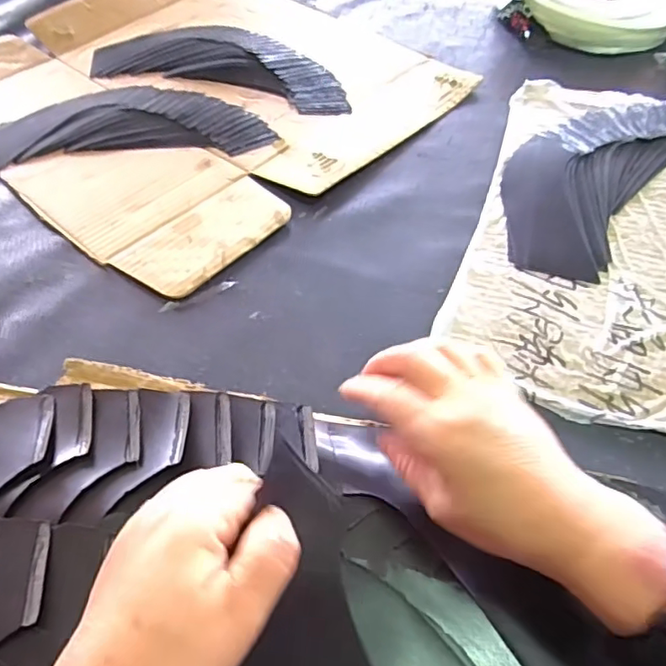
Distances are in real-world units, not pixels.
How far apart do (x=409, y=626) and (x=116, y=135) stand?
481 millimetres

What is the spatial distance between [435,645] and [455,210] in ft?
1.045

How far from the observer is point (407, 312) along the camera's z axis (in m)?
0.405

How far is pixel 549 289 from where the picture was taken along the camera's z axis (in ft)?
1.368

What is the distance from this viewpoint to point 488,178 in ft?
1.610

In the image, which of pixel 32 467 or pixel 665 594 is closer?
pixel 665 594

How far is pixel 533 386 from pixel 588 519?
14.3cm

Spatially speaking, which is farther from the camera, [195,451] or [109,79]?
[109,79]

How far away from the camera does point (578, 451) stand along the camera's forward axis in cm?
35.2

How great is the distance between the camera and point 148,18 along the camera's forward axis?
2.257 ft

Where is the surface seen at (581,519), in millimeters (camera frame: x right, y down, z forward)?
(98, 73, 236)

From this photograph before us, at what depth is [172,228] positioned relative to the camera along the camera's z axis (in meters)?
0.463

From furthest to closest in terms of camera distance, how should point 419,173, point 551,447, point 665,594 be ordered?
1. point 419,173
2. point 551,447
3. point 665,594

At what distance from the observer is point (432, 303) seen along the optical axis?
411mm

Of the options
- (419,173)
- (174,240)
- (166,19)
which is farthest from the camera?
(166,19)

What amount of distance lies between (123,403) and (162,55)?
0.446 metres

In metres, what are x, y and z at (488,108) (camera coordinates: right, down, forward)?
(0.151, -0.218, 0.565)

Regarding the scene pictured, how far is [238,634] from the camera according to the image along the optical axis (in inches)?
7.94

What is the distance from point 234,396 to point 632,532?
0.708 ft

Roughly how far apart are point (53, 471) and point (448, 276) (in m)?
0.284

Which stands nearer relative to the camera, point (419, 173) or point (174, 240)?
point (174, 240)

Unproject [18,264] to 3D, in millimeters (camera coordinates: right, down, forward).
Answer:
(-242, -53, 446)

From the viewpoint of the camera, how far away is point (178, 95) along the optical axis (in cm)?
57.7
